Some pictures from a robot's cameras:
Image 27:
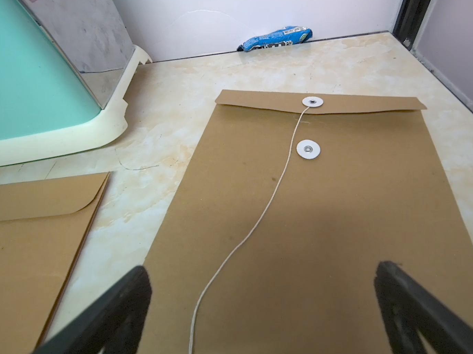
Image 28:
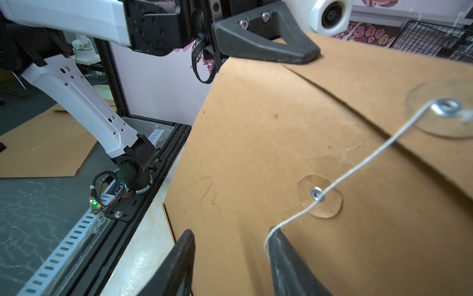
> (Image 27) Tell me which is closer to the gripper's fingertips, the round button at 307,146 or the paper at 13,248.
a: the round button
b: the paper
a
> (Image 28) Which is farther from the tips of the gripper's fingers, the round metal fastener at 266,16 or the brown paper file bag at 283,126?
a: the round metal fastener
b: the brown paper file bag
a
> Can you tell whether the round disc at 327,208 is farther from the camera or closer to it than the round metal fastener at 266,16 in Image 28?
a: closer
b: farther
a
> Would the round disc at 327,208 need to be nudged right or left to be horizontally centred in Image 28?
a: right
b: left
b
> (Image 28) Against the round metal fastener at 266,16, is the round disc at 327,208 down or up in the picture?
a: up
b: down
b
